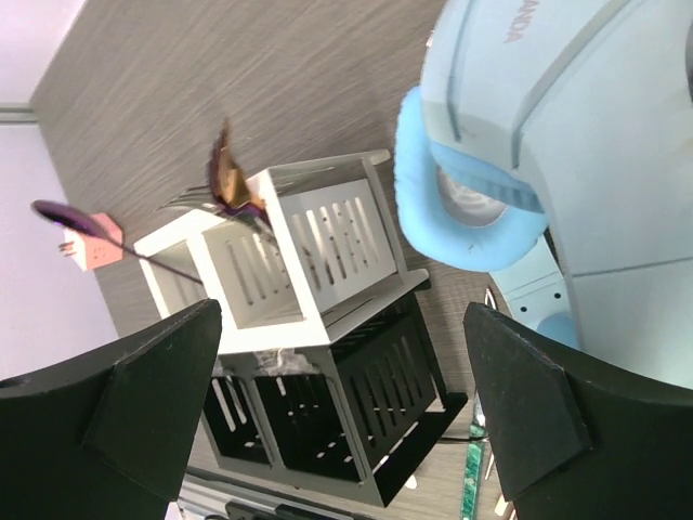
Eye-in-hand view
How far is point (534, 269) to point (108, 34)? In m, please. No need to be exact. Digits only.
0.57

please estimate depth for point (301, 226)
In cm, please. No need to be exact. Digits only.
26

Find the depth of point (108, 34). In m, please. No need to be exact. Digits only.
0.53

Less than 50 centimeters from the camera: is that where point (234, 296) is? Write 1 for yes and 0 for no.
1

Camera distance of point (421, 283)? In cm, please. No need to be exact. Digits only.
34

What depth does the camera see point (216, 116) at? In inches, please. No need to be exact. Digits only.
18

